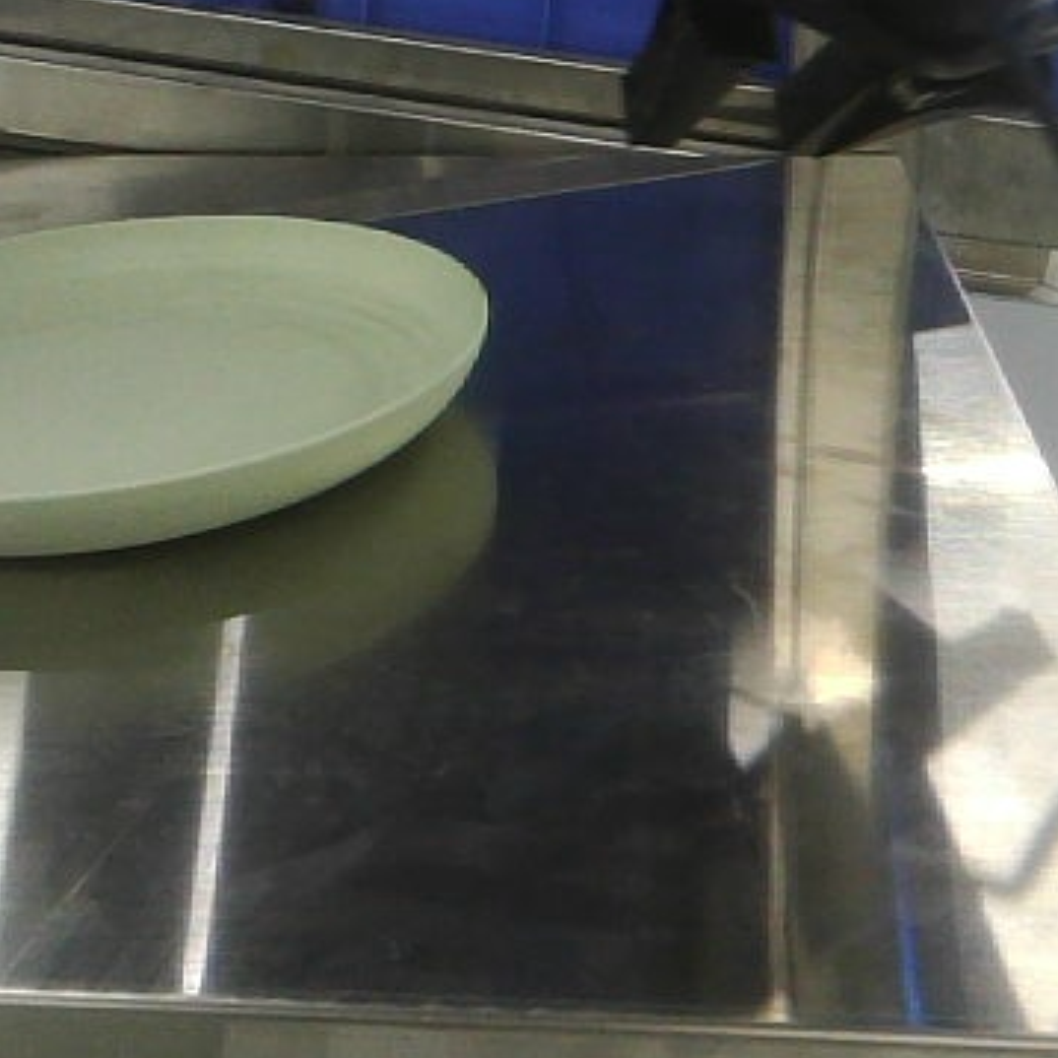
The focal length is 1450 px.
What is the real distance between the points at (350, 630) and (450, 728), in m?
0.087
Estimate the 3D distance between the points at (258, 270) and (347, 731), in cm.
27.0
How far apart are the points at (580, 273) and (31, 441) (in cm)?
47.4
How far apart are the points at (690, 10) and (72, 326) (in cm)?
29.4
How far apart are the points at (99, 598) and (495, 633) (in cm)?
10.7
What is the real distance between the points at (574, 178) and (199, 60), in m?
0.212
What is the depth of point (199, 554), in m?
0.383
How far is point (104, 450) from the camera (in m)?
0.417
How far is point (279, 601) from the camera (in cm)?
38.1
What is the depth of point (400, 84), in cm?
78.9
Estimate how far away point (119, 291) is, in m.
0.533
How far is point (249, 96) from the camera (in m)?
0.768
